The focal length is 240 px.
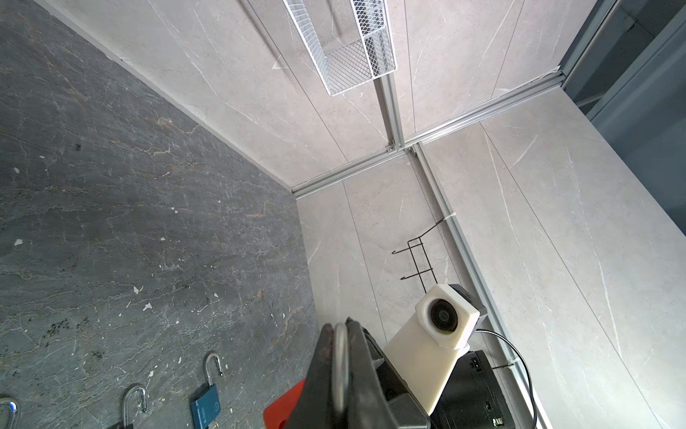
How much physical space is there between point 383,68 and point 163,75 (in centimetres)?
41.2

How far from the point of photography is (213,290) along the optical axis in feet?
1.339

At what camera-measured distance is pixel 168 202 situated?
385 millimetres

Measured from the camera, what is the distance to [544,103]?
2.471ft

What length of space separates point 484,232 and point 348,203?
0.437 m

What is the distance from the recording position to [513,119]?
77.1cm

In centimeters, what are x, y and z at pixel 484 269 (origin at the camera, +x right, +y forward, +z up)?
(39.8, 67.4, -17.4)

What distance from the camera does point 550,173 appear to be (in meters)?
0.692

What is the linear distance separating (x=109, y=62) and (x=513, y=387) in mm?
1009

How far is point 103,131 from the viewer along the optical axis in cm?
32.8

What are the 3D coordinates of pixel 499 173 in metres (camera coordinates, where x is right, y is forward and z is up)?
(0.481, 0.736, 0.084)

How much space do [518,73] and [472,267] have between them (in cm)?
55.2

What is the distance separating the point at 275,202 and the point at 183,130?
308 mm

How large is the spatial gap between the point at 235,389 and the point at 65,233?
0.305 metres

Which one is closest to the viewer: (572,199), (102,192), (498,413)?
(498,413)

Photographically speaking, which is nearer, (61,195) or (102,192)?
(61,195)

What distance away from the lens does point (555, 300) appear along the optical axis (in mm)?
605

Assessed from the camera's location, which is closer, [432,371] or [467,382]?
[432,371]

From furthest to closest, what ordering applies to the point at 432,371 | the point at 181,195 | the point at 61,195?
the point at 181,195
the point at 61,195
the point at 432,371

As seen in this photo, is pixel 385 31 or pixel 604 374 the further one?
pixel 604 374

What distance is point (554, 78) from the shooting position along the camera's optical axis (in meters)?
0.741

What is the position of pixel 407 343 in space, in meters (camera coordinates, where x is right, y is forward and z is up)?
(0.051, 0.188, -0.103)

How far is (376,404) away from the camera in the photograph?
57 mm
